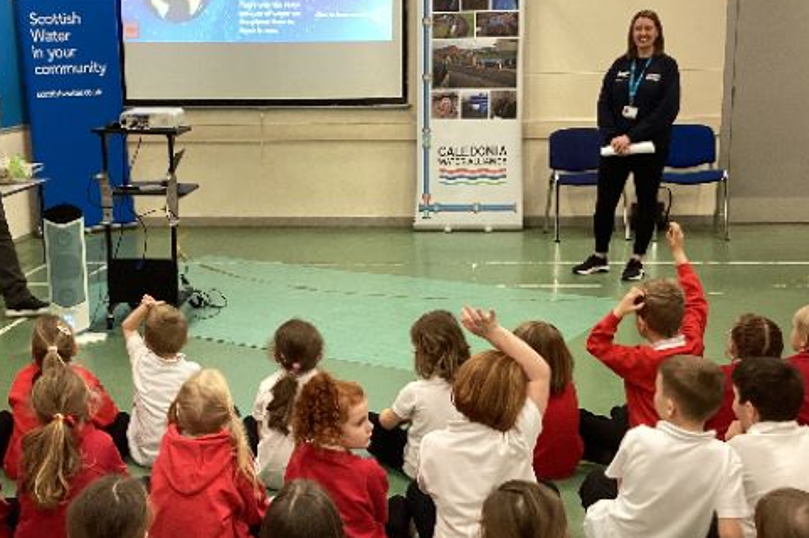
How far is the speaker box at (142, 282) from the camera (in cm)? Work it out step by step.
Opposite edges: (107, 280), (179, 281)
Actual size ≈ 37.6 cm
Size in the image = √((179 − 107)² + (281 − 280)²) = 72 px
Focal length ≈ 1000 px
Depth = focal length × actual size / size in the image = 1000 × 37.6 / 72 = 522.2 cm
